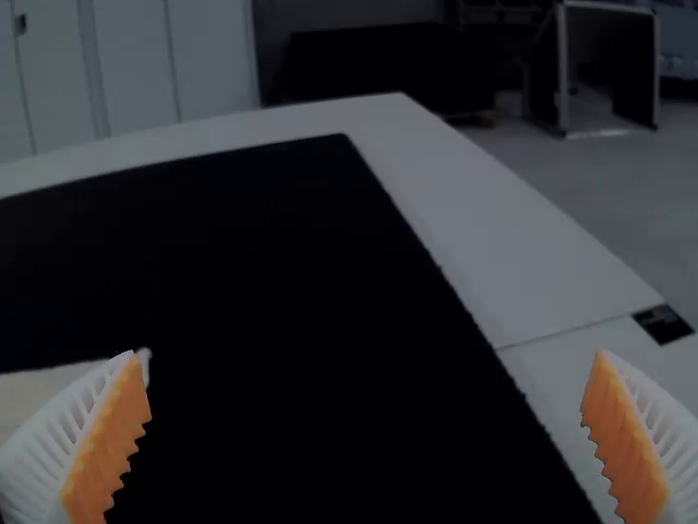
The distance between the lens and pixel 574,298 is 51.0 centimeters.
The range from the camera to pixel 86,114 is 327.9 centimeters.
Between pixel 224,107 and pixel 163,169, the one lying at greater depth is pixel 224,107.
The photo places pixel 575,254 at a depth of 57.6 centimeters.
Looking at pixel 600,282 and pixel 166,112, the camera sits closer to pixel 600,282.
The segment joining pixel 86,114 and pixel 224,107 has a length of 89.5 centimeters.
